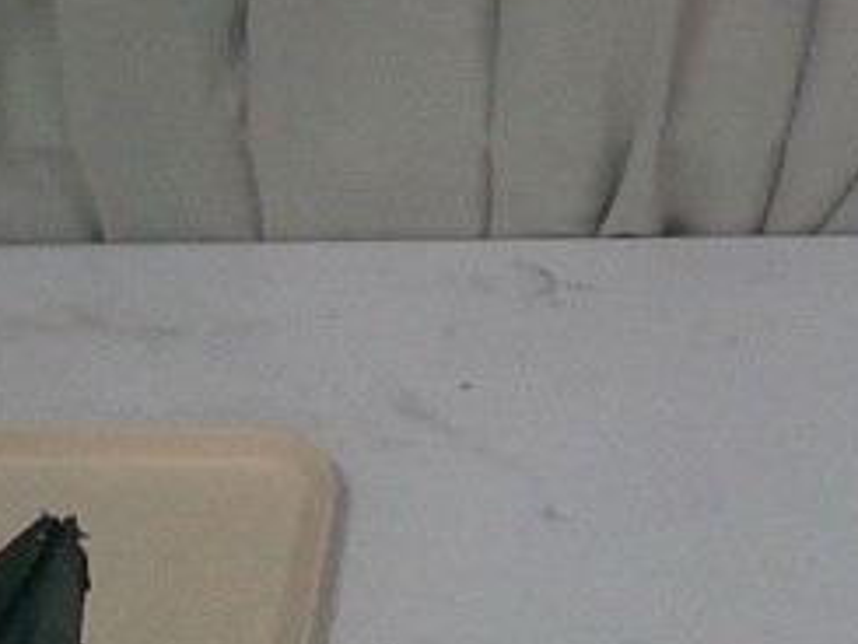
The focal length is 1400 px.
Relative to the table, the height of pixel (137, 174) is 0.05 m.
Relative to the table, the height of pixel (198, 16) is 0.13 m.
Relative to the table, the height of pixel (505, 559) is 0.00 m.
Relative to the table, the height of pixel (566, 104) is 0.08 m.
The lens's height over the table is 0.33 m.
